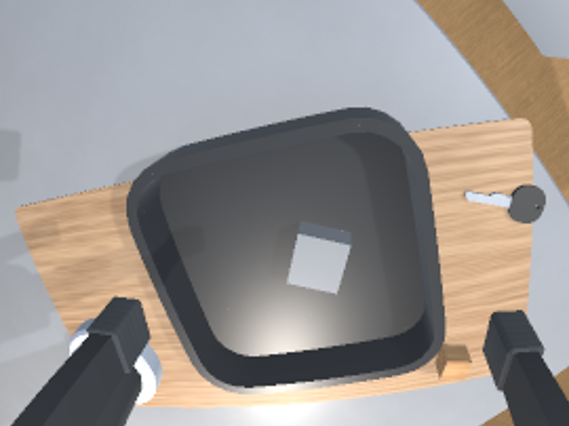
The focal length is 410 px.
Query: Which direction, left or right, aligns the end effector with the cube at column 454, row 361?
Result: Right, I think.
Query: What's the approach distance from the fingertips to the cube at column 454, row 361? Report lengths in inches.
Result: 5.9 inches or so.
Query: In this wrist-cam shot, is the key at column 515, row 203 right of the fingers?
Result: yes
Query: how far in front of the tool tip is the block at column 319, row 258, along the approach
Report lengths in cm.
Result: 14.4 centimeters from the fingertips.
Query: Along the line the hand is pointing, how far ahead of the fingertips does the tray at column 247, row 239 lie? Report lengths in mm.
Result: Around 162 millimeters to go.
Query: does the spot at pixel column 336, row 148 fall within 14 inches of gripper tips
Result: yes
